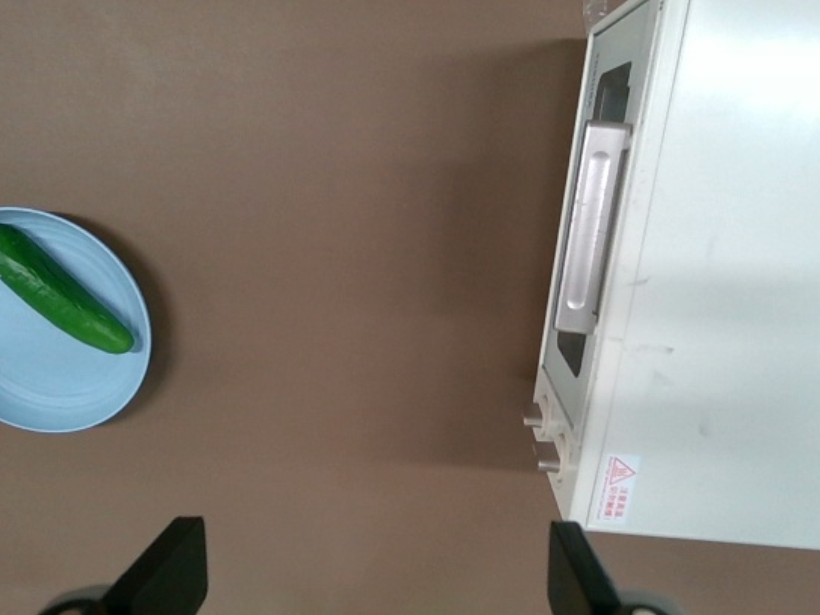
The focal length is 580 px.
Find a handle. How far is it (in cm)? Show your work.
Pixel: (604, 138)
Edges: (570, 331), (609, 123)
Size in pixels = √((609 − 570)² + (331 − 123)²) = 212 px
Physical size ≈ 13.1 cm
Distance = focal length × physical size / size in pixels = 580 × 13.1 / 212 = 35.8 cm
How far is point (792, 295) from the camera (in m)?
0.355
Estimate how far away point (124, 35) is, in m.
0.502
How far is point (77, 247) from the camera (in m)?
0.546
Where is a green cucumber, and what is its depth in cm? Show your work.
Pixel: (33, 275)
Edges: (36, 310), (69, 275)
Size in pixels = √((69 − 36)² + (310 − 275)²) = 48 px
Physical size ≈ 4.2 cm
Distance = focal length × physical size / size in pixels = 580 × 4.2 / 48 = 50.8 cm
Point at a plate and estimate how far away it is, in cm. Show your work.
Pixel: (23, 372)
Edges: (43, 212), (43, 431)
Size in pixels = 431 − 212 = 219 px
Physical size ≈ 22.1 cm
Distance = focal length × physical size / size in pixels = 580 × 22.1 / 219 = 58.5 cm
